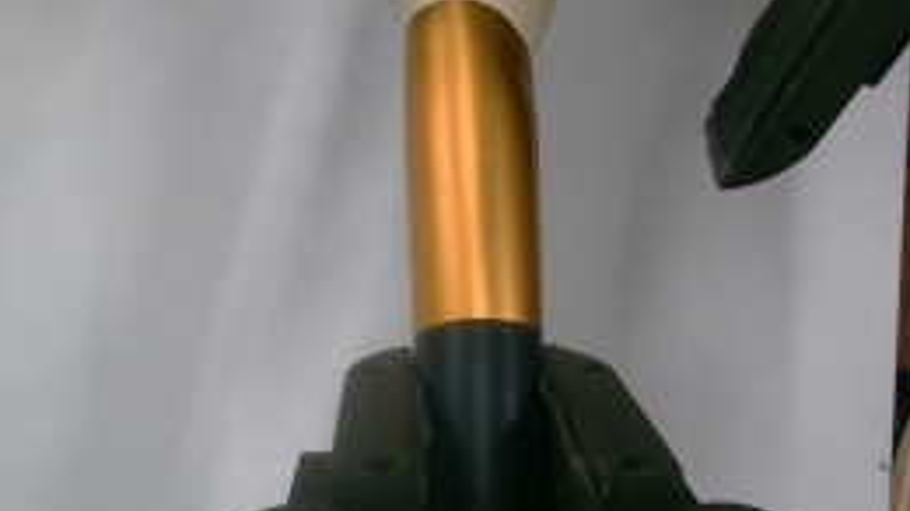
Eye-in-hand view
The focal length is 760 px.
How wide must the gripper open to fit around the gold ferrule seen at (470,117)? (in cm)
Answer:
Roughly 1.5 centimeters.
I want to know how far the gold ferrule seen at (470,117) is from the camera. (in cm)
Answer:
Roughly 8.8 centimeters.
